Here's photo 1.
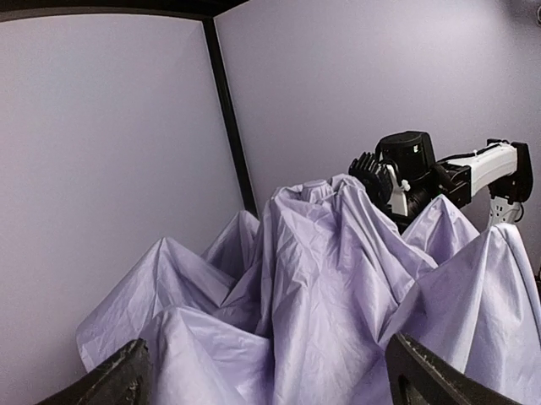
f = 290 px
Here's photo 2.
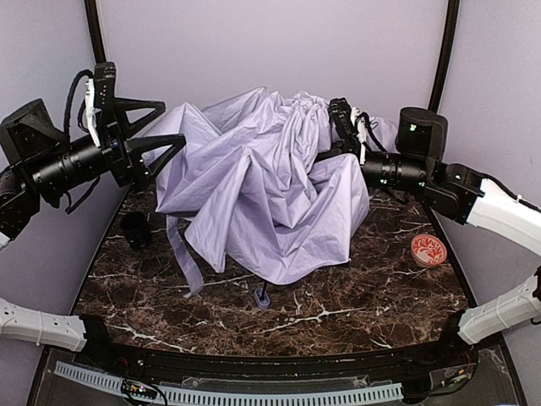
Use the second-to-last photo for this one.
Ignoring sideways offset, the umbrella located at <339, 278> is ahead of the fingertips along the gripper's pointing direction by 11.1cm.
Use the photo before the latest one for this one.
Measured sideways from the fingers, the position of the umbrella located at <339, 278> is 5.6cm to the right.
